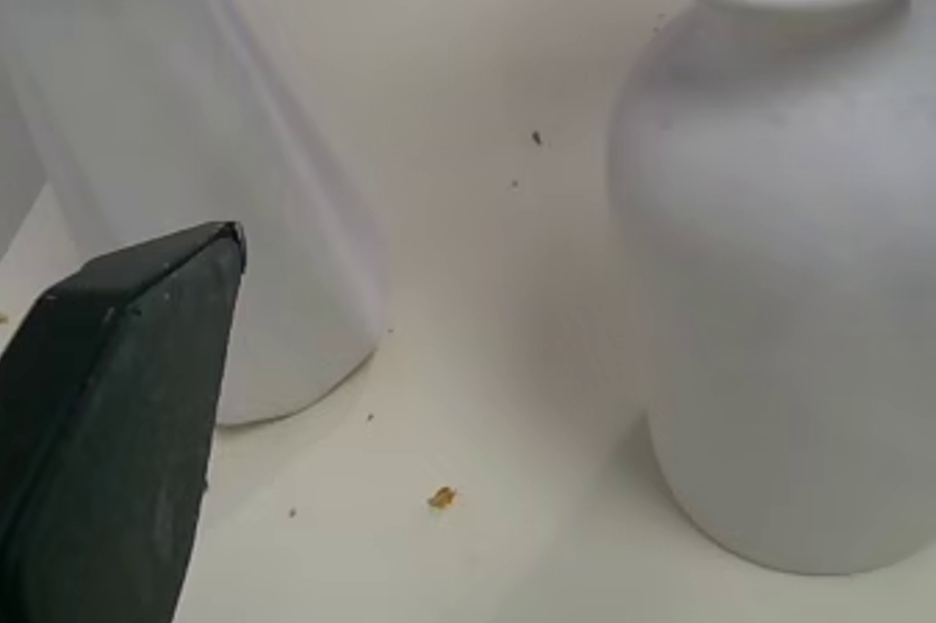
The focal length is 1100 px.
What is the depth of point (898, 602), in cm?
22.2
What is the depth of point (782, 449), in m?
0.20
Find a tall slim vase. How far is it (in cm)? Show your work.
Location: (178, 178)
Opposite edges: (65, 214), (278, 74)
Apparent size = sqrt((278 - 65)**2 + (214 - 74)**2) = 255 px
Real size ~ 6.1 cm
Depth = focal length * real size / apparent size = 1100 * 6.1 / 255 = 26.3 cm
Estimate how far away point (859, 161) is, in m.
0.17
